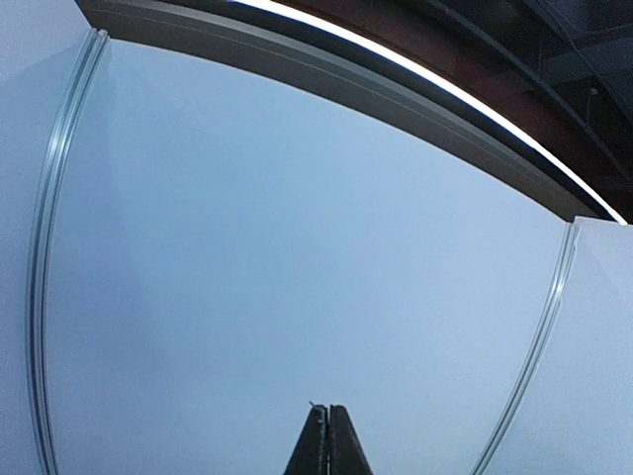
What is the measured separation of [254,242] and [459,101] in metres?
2.316

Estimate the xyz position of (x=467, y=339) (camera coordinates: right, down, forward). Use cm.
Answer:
(34.5, 22.3, 73.6)

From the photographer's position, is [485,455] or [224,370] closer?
[224,370]

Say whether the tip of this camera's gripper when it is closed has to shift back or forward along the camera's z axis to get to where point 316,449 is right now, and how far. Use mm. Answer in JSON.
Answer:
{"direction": "back", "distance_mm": 23}

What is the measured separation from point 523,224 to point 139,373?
3.026ft

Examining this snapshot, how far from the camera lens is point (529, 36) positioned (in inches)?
66.01

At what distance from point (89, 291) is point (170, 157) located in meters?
0.266

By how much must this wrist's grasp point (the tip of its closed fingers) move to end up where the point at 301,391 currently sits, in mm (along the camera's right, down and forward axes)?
(-48, 229, 521)

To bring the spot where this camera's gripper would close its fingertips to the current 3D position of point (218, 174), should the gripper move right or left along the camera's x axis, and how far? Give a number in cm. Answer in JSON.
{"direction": "left", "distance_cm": 17.4}

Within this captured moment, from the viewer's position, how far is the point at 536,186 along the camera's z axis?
295.0 centimetres

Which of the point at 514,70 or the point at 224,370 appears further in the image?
the point at 514,70

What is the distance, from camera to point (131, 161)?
0.462 meters

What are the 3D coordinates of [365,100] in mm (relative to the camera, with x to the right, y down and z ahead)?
(295, -1067, 2248)

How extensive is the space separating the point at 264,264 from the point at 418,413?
0.526 meters

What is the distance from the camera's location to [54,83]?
0.337 m

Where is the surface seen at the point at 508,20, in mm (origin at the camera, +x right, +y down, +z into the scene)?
(1229, -1517, 1635)

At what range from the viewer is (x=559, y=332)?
77.7cm

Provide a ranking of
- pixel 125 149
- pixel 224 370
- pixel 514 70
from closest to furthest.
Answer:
pixel 125 149 < pixel 224 370 < pixel 514 70

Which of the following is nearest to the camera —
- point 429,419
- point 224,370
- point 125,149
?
point 125,149

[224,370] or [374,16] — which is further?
[374,16]

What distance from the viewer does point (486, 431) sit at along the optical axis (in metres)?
0.836

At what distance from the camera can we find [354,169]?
58.5 centimetres

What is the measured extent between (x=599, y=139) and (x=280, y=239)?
313.9cm

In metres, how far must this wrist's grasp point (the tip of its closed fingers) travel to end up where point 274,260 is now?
0.479

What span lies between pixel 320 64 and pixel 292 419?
7.246 ft

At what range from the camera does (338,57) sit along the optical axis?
2.134 metres

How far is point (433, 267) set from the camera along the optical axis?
2.199 ft
